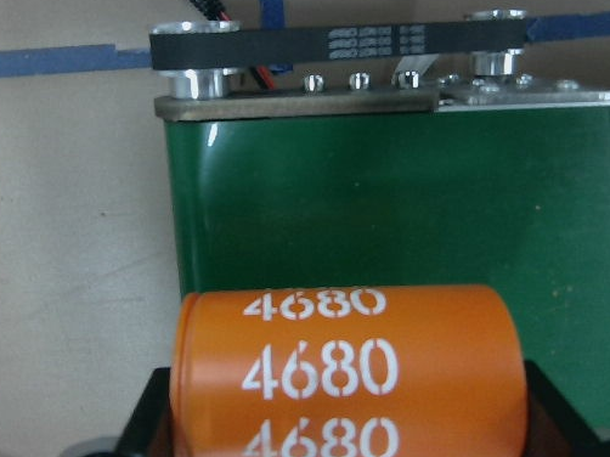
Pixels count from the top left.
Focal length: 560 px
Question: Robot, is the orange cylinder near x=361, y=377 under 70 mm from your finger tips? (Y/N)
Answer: Y

